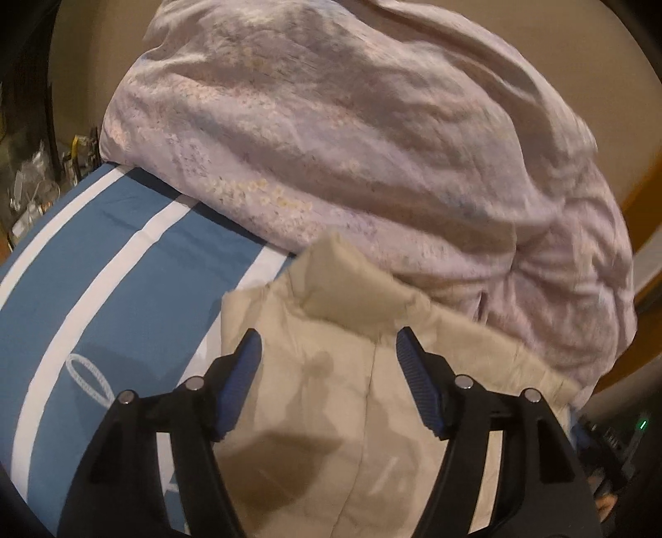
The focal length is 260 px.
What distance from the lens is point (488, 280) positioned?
29.1cm

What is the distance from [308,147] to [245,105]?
81 millimetres

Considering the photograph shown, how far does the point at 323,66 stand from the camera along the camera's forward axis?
182mm

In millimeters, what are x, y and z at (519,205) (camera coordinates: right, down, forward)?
(208, -71, 216)

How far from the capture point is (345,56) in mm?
171

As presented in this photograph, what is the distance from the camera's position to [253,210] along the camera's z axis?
0.249 metres

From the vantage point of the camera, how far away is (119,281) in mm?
182

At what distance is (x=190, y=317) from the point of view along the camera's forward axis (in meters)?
0.201

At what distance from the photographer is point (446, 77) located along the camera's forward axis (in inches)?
6.50

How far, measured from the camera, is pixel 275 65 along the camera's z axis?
0.605 ft

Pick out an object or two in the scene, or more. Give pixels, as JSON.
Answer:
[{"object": "jacket", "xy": [331, 414]}]

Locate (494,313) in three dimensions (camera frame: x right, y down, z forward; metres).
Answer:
(0.240, 0.062, 0.311)

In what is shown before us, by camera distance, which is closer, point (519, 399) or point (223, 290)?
point (519, 399)

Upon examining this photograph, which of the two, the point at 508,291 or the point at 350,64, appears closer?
the point at 350,64

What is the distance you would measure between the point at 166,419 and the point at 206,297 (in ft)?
0.568

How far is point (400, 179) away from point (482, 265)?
0.153 m

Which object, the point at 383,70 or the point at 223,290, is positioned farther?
the point at 223,290

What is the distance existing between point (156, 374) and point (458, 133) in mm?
338
